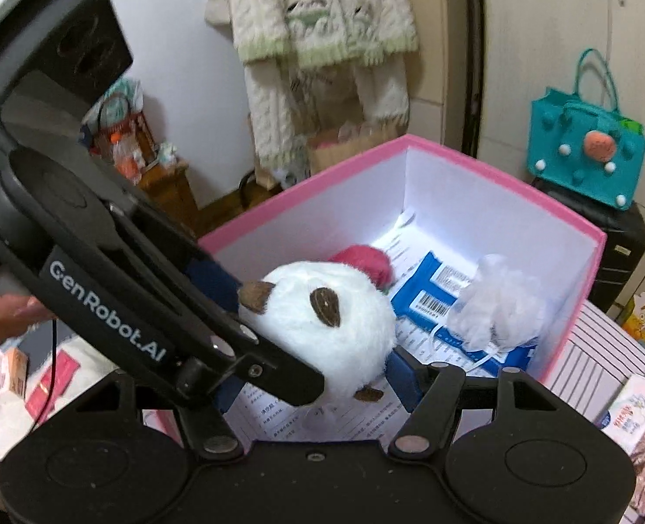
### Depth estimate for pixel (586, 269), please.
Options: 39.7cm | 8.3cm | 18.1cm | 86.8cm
18.1cm

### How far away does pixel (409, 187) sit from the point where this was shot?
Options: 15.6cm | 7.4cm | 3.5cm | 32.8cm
32.8cm

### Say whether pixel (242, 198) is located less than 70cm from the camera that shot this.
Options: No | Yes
No

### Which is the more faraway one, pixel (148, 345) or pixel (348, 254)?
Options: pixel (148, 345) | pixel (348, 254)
pixel (348, 254)

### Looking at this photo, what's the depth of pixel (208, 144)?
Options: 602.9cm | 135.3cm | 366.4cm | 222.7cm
135.3cm

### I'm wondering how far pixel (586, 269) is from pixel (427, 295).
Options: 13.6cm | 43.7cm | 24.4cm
13.6cm

